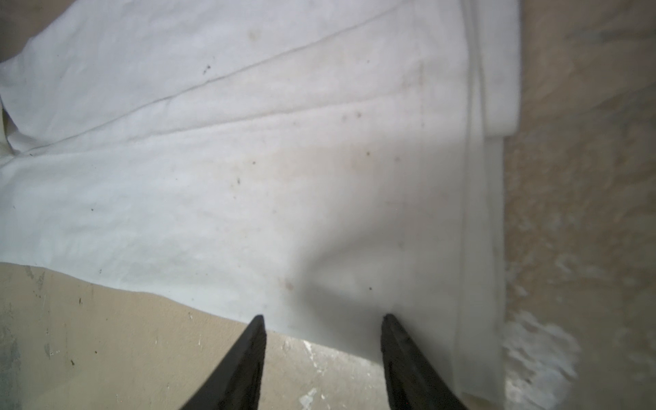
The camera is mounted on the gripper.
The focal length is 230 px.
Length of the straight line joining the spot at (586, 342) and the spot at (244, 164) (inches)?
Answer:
Close to 5.8 in.
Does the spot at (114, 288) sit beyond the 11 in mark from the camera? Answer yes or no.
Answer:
no
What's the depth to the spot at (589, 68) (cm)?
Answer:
Depth: 7.0 cm.
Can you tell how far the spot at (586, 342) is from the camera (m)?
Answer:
It's about 0.072 m away.
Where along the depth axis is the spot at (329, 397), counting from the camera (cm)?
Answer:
That's 11.0 cm.
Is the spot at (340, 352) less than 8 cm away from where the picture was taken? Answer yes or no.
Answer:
no
